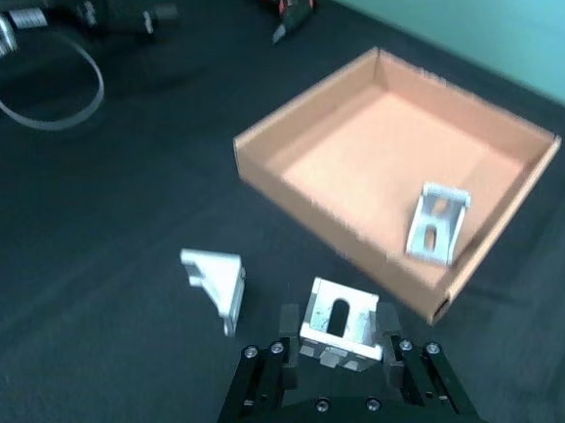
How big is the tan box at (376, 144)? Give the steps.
Actual span ≈ 20.4 cm
Opposite edges: (305, 93), (500, 234)
Span in the image = √((500 - 305)² + (234 - 93)²) = 241 px
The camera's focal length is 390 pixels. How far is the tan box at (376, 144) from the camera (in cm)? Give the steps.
Distance from the camera = focal length × actual span / span in the image = 390 × 20.4 / 241 = 33.0 cm
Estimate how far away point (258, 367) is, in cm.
13.2
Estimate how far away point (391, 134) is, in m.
0.385
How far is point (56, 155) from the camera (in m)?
0.347
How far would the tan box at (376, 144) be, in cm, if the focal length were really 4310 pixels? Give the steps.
Distance from the camera = focal length × actual span / span in the image = 4310 × 20.4 / 241 = 364.8 cm
